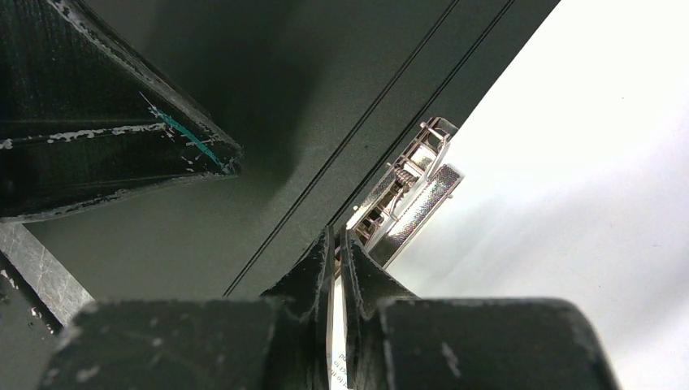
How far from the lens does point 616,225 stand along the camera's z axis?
0.141 metres

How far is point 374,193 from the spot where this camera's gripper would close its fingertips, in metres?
0.028

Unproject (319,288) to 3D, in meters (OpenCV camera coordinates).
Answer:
(-0.005, 0.022, 0.084)

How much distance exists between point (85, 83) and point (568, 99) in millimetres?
175

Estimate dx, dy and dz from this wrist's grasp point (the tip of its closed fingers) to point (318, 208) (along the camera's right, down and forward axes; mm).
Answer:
(-11, -11, 23)

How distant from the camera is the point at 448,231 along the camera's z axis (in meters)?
0.157

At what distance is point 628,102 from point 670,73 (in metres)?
0.017

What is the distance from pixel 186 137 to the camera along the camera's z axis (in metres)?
0.126

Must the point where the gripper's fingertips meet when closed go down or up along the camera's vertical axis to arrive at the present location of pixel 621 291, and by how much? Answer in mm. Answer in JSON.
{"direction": "down", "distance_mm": 21}

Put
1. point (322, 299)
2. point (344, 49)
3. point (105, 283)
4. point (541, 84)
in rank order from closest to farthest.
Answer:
1. point (322, 299)
2. point (541, 84)
3. point (344, 49)
4. point (105, 283)

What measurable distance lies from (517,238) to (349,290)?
10.0 centimetres

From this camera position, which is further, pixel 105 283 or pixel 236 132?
pixel 105 283

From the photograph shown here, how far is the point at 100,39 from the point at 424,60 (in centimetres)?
12.4

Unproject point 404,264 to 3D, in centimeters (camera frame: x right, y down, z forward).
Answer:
(2.8, 3.1, 16.2)

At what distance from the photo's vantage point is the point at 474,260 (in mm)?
154

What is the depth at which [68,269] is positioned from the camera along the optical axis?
0.700 ft

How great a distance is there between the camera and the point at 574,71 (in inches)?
5.69

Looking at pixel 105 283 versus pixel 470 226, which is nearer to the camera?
pixel 470 226

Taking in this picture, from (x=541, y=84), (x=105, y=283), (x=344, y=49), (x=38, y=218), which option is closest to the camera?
(x=38, y=218)

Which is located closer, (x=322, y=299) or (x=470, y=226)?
(x=322, y=299)

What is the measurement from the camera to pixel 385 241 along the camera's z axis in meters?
0.162

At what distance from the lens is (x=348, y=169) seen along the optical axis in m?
0.169

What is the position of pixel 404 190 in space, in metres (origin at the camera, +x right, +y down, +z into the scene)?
(0.028, -0.003, 0.158)

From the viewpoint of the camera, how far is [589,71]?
14.3 centimetres

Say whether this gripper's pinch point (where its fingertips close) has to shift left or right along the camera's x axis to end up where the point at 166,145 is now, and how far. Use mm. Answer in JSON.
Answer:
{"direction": "left", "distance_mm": 61}

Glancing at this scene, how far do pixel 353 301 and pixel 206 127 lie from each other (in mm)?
90
